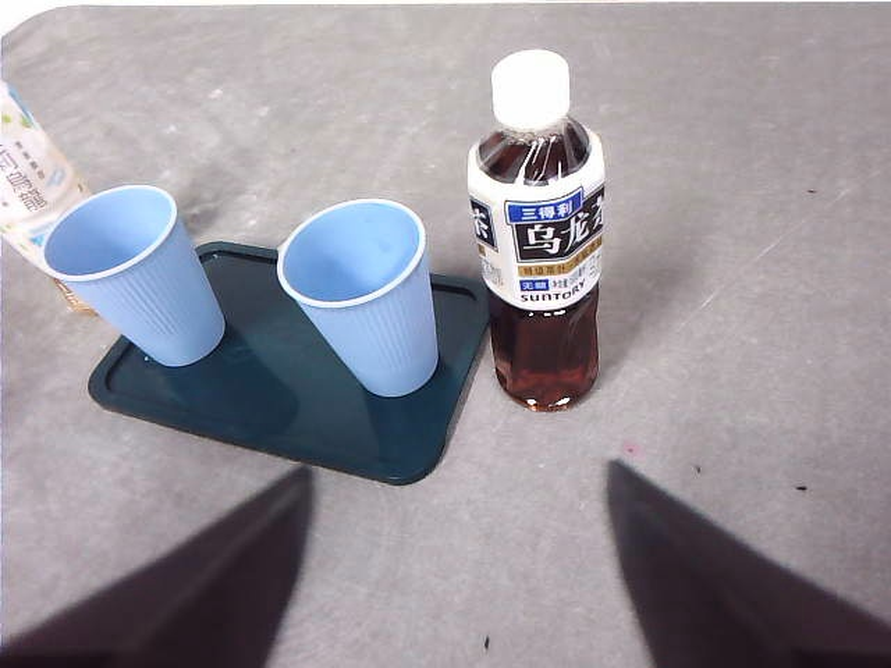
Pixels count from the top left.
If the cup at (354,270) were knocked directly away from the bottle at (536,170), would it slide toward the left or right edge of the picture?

left

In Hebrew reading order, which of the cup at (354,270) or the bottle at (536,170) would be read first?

the bottle

